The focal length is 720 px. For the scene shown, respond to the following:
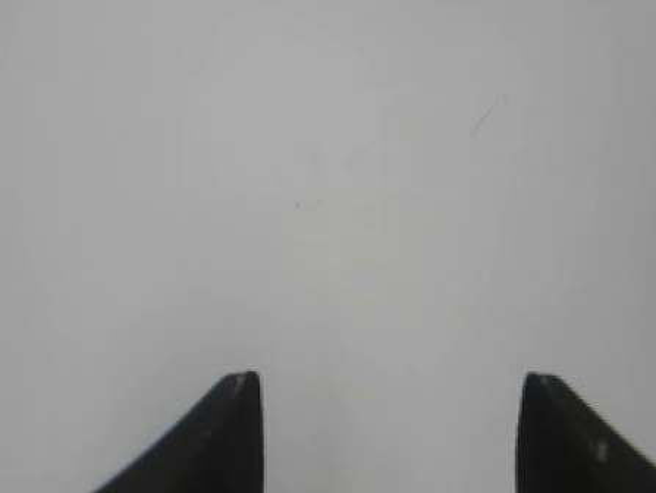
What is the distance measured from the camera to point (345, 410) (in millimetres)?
366

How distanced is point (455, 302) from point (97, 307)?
0.650 feet

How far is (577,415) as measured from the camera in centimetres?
9.8

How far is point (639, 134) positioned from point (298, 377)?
307 mm

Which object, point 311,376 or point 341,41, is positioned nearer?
point 311,376

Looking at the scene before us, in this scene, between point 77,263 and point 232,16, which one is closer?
point 77,263

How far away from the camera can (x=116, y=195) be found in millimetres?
461

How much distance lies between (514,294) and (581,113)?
0.594 feet

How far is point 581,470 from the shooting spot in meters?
0.09

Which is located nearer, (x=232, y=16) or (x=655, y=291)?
(x=655, y=291)

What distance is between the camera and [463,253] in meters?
0.43

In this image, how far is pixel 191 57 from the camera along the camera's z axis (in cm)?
55.9

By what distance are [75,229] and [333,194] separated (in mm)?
156

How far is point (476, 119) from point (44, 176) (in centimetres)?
29.2

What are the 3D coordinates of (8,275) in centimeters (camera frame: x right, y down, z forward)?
(-17.8, 1.6, 41.9)

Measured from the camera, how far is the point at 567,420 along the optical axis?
3.85 inches

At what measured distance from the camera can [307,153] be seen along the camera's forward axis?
1.601 ft

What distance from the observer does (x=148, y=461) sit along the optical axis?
8.9cm

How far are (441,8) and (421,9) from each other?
0.67 inches

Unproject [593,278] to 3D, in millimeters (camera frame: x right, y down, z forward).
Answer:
(158, 19, 421)

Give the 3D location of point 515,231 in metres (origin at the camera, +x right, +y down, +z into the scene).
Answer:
(0.117, -0.010, 0.443)
